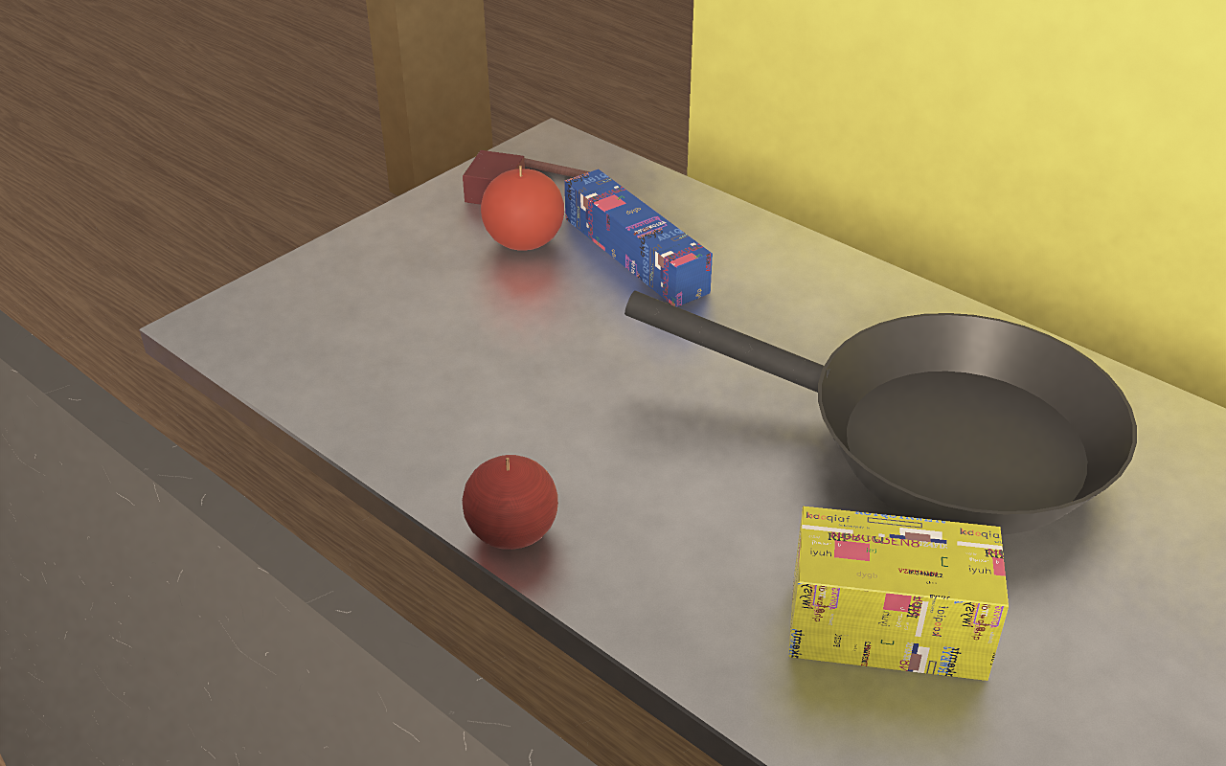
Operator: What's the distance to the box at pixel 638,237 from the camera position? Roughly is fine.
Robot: 1.20 meters
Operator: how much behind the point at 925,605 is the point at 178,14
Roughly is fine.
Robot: 2.47 meters
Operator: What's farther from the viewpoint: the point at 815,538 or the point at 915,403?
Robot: the point at 915,403
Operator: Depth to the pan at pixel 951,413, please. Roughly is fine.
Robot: 1.07 meters
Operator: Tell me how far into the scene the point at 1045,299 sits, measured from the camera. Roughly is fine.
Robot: 1.47 meters
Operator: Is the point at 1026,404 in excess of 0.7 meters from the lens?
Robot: yes
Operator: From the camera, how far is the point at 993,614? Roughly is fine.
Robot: 0.82 meters
